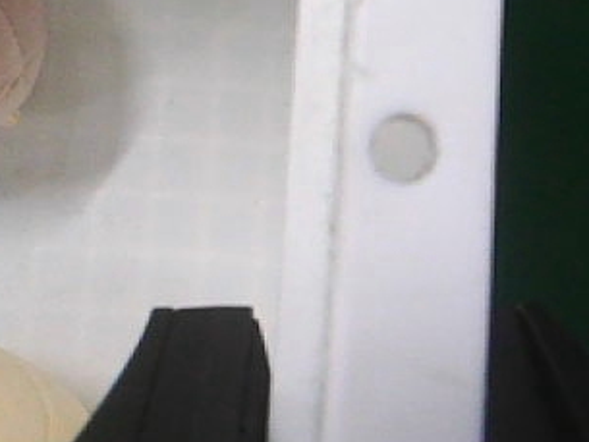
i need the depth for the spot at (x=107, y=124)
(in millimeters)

307 mm

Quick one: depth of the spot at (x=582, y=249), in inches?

12.7 in

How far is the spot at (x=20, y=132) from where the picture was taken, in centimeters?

30.7 cm

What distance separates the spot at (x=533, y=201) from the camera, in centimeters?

32.6 cm

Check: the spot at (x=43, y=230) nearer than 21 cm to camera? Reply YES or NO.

NO

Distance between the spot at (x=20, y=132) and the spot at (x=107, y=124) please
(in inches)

1.1 in

